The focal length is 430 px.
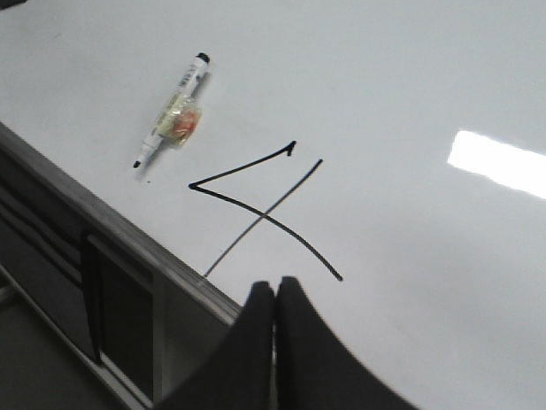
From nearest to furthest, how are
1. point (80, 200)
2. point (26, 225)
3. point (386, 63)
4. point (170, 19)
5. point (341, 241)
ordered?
point (341, 241), point (386, 63), point (80, 200), point (170, 19), point (26, 225)

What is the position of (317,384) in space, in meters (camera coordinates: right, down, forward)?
(0.007, 0.028, 0.070)

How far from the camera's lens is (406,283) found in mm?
324

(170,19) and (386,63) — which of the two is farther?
(170,19)

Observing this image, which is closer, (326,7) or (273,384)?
(273,384)

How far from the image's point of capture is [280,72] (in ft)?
1.37

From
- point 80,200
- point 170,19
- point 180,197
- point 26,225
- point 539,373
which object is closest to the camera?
point 539,373

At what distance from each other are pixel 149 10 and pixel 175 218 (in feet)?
0.86

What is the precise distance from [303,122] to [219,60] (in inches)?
4.87

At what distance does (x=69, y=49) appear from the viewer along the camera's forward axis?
529 mm

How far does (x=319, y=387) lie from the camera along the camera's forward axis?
2.71 inches

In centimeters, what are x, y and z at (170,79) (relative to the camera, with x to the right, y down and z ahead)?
(-11.0, -13.4, 46.3)

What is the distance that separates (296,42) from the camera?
0.42 metres

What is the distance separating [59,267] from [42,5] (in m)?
0.37

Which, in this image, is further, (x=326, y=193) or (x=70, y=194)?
(x=70, y=194)

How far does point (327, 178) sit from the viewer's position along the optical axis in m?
0.37

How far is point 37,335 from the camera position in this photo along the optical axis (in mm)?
1254

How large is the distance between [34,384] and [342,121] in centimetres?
117.7

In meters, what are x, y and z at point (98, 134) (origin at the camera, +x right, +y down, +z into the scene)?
(-0.189, -0.077, 0.473)

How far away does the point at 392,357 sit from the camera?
1.023 ft

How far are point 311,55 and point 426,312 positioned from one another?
0.25 meters

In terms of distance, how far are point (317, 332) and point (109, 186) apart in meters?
0.40

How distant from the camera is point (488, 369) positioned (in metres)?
0.29
